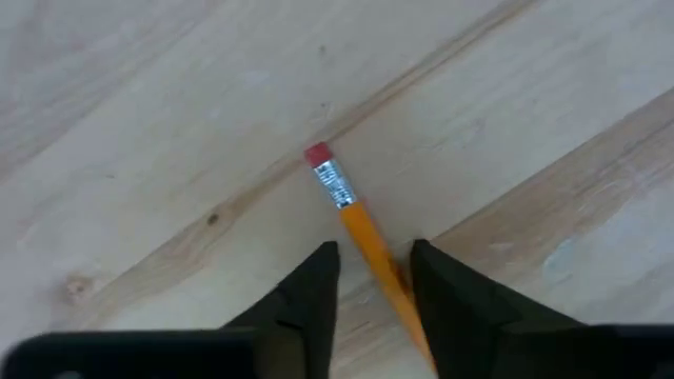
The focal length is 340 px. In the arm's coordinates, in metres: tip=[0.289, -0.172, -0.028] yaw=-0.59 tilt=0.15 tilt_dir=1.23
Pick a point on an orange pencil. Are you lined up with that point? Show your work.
Orange pencil: pixel (358, 225)
Where the gripper would land: (371, 252)
Gap right in the picture ≈ -0.005 m
Gap up in the picture ≈ 0.015 m
Picture right, in the arm's axes = (cos(yaw), sin(yaw)) = (cos(-0.59), sin(-0.59)) = (0.831, -0.556)
Picture up, in the arm's axes = (-sin(yaw), cos(yaw)) = (0.556, 0.831)
Move = gap right × picture right + gap up × picture up = -0.005 × (0.831, -0.556) + 0.015 × (0.556, 0.831) = (0.004, 0.015) m
Goal = tip + move = (0.289, -0.172) + (0.004, 0.015) = (0.293, -0.157) m
Length of the move = √(0.004² + 0.015²) = 0.016 m
Lined up (within 0.02 m)? 0.016 < 0.02, so yes
